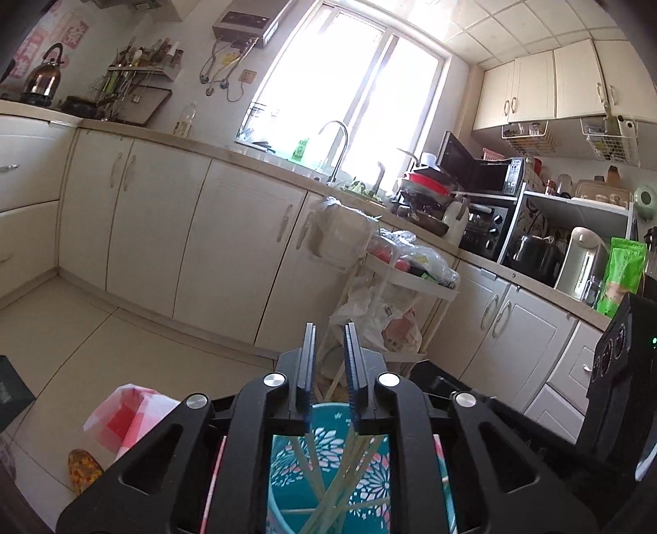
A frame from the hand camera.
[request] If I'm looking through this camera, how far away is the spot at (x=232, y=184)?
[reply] Looks like 81.2 centimeters.
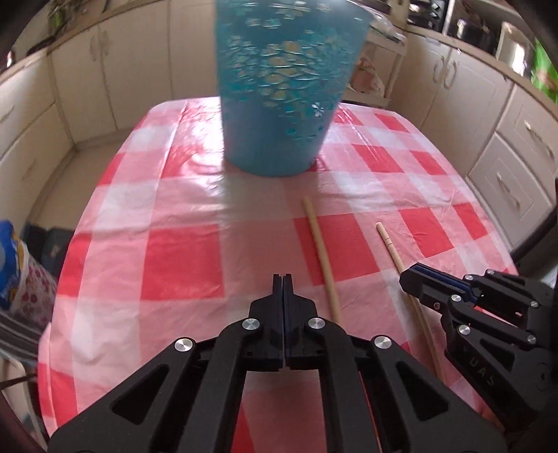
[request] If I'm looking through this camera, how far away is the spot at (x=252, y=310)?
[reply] Looks like 9.2 centimeters.
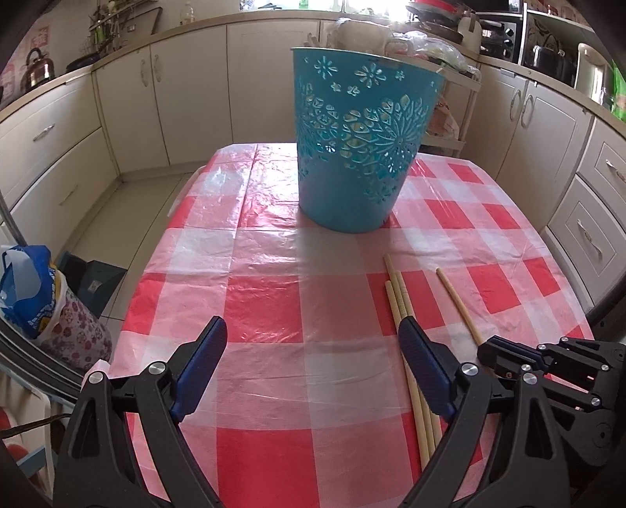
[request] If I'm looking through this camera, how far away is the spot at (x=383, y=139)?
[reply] Looks like 15.0 centimeters.
